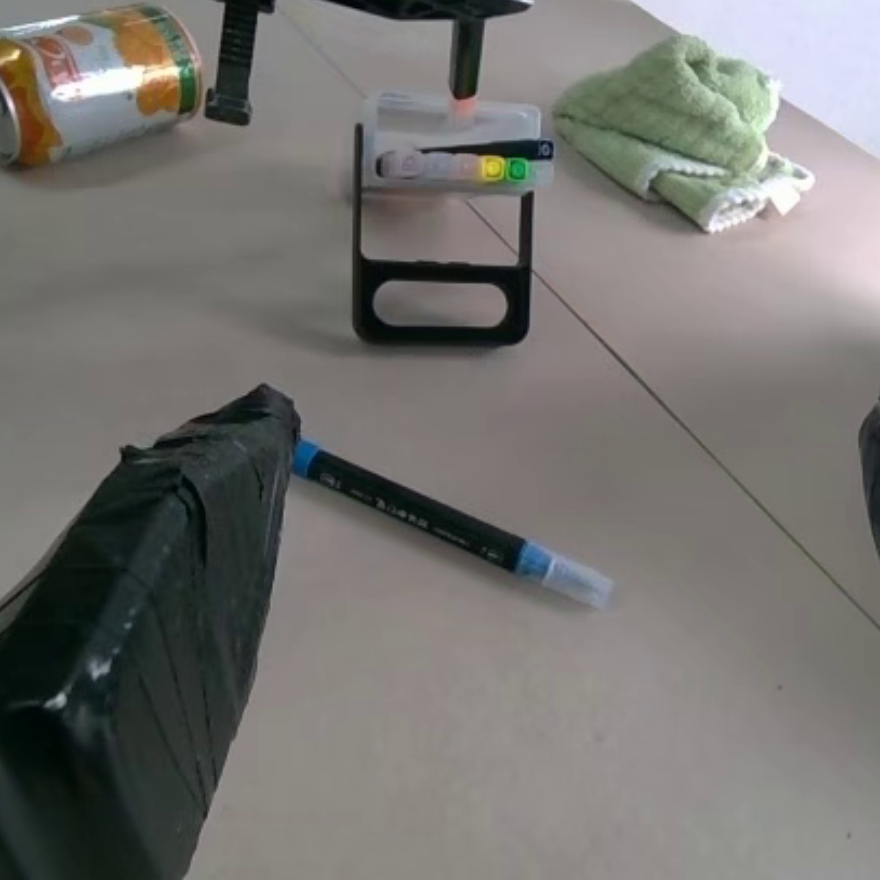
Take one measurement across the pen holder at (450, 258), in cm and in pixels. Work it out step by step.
Real size ~ 8.8 cm
Endpoints: (447, 343), (455, 119)
Size in pixels = sqrt((455 - 447)**2 + (343 - 119)**2) = 224 px
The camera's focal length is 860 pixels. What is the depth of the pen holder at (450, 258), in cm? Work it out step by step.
Distance = focal length * real size / size in pixels = 860 * 8.8 / 224 = 33.8 cm
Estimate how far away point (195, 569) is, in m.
0.069
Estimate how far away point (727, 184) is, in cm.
48.0
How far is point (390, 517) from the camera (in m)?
0.283
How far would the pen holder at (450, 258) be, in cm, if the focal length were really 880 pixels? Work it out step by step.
Distance = focal length * real size / size in pixels = 880 * 8.8 / 224 = 34.6 cm
